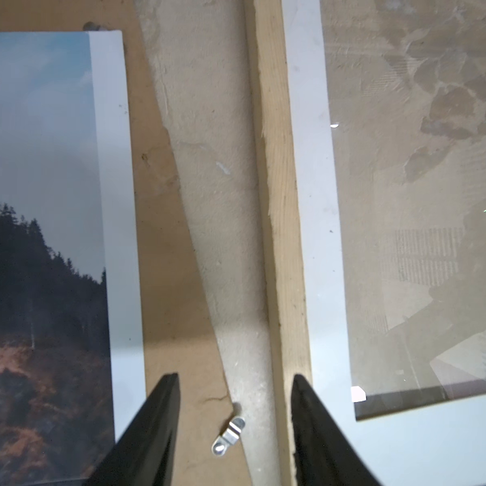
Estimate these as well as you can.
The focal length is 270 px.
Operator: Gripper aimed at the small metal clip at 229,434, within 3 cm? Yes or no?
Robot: No.
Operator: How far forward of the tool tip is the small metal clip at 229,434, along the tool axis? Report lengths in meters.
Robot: 0.023 m.
